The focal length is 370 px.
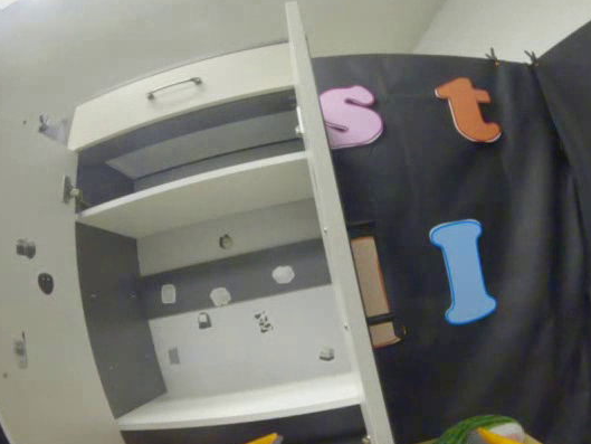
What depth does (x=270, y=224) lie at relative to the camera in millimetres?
864

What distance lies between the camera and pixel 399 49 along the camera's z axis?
261.2 cm

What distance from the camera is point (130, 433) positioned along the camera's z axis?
1.777 feet

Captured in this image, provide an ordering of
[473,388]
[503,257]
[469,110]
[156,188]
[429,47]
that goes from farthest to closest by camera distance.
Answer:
[429,47]
[469,110]
[503,257]
[473,388]
[156,188]

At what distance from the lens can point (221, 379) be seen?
0.779 meters

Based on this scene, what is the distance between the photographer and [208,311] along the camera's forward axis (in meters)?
0.825

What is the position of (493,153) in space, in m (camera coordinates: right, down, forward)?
(0.599, -0.272, 0.988)

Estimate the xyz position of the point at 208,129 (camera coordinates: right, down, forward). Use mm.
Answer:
(-194, -233, 747)

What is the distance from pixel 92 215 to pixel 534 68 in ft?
4.979

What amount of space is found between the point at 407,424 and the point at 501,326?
1.404 ft

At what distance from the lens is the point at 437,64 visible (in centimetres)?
109.9

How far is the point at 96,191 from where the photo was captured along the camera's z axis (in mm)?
705

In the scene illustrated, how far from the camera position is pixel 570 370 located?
0.782m

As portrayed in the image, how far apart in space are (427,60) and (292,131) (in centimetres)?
66.3

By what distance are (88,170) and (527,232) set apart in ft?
3.803

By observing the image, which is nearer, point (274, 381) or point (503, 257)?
point (274, 381)

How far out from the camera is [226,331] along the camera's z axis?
2.657 feet

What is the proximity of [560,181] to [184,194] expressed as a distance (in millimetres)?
1094

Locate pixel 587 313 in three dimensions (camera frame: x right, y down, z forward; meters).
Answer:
(0.913, 0.289, 0.817)

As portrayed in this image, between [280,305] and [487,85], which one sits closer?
[280,305]

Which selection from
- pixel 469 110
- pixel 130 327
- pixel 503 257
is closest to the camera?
pixel 130 327

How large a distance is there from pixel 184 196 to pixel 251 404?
1.528 feet

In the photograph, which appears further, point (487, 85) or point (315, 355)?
point (487, 85)
